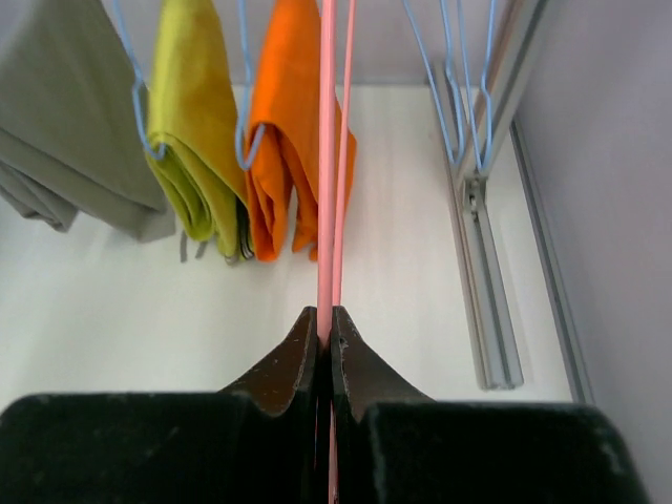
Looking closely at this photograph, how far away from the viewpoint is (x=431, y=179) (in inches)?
26.91

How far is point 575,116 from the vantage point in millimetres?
585

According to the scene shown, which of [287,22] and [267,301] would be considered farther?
[267,301]

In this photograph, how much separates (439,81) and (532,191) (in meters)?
0.269

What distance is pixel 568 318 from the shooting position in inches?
22.24

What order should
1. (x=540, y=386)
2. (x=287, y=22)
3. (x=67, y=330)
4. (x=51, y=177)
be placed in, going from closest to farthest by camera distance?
(x=287, y=22), (x=51, y=177), (x=540, y=386), (x=67, y=330)

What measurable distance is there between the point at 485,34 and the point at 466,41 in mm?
34

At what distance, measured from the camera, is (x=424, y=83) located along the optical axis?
80.6 cm

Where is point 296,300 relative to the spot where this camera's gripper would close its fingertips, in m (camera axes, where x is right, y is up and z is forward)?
(-0.051, -0.043, 0.428)

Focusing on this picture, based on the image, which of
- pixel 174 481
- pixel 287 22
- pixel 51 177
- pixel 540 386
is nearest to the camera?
pixel 174 481

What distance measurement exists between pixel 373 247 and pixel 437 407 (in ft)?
1.930

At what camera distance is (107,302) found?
58.4cm

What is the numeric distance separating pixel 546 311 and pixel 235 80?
0.718 m

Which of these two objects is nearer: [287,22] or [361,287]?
[287,22]

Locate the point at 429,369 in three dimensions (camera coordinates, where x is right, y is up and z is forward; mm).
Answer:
(120, -145, 526)

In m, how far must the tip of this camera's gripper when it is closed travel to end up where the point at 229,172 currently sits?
0.339

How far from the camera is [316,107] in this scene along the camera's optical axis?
438 millimetres

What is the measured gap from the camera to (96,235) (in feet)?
2.107

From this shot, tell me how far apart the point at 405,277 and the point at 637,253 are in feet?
0.906

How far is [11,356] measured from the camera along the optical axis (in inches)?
21.57

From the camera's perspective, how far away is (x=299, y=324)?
0.387ft

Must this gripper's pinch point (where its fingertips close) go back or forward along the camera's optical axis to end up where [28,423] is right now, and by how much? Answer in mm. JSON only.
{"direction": "back", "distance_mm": 117}

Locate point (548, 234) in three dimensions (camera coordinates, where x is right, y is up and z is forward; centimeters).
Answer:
(33.6, 3.3, 64.6)

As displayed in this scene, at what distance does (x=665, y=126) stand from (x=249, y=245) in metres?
0.504

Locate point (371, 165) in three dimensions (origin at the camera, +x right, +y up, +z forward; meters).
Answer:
(0.060, 0.154, 0.702)

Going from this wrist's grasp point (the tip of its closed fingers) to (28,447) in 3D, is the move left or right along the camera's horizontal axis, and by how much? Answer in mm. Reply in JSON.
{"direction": "left", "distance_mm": 19}

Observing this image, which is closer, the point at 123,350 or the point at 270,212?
the point at 270,212
